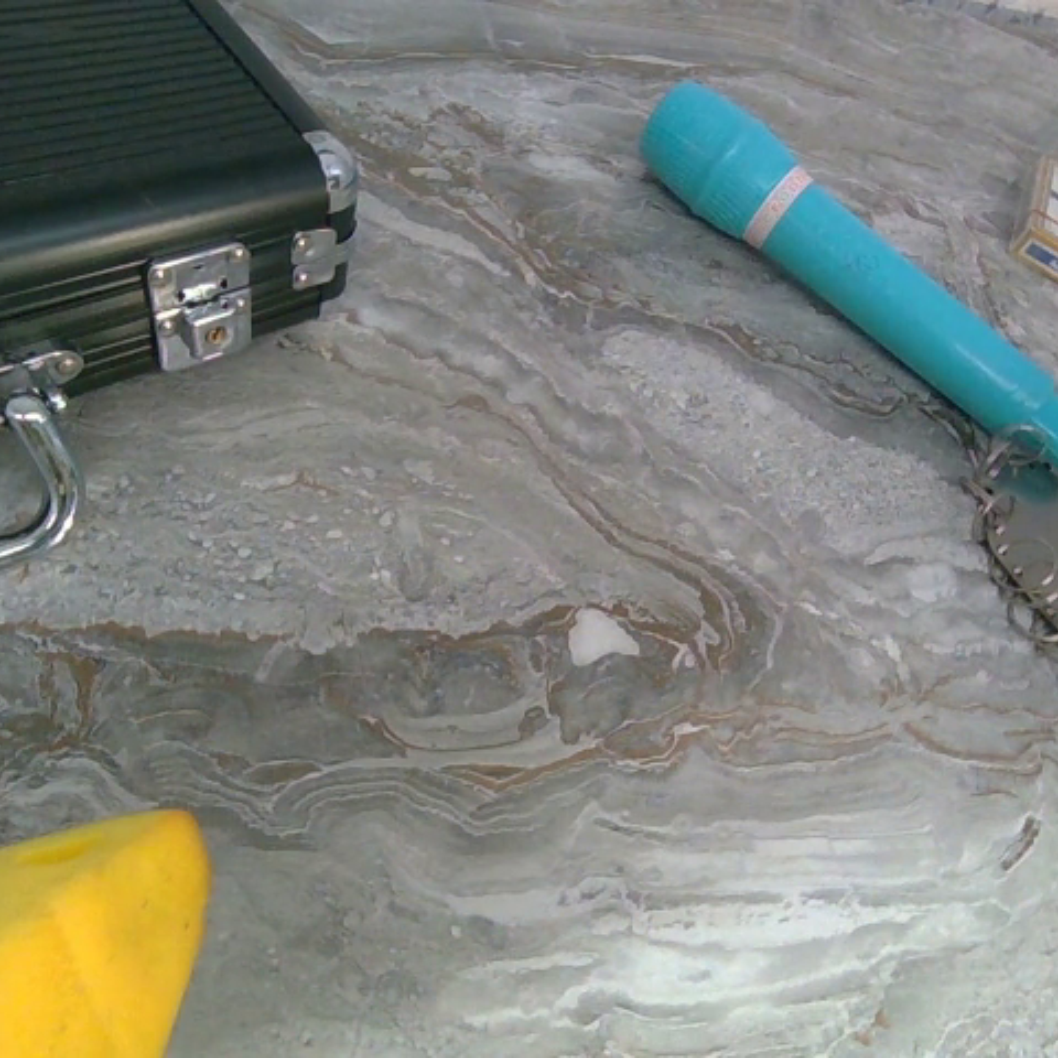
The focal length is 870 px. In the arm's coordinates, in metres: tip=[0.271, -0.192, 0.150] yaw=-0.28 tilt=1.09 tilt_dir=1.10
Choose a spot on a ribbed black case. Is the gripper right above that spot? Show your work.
Ribbed black case: at (95, 142)
Spot straight below the gripper: (436, 997)
Offset right in the image ~ -0.117 m
Offset up in the image ~ 0.173 m
Image right, in the arm's axes = (cos(yaw), sin(yaw)) = (cos(-0.28), sin(-0.28)) = (0.961, -0.276)
Image up, in the arm's axes = (-sin(yaw), cos(yaw)) = (0.276, 0.961)
Move = offset right * image right + offset up * image up = -0.117 * (0.961, -0.276) + 0.173 * (0.276, 0.961) = (-0.065, 0.199) m
Goal = tip + move = (0.271, -0.192) + (-0.065, 0.199) = (0.206, 0.007) m
Distance to move = sqrt((-0.065)**2 + 0.199**2) = 0.209 m
Lined up (within 0.02 m)? 0.209 >= 0.02, so no
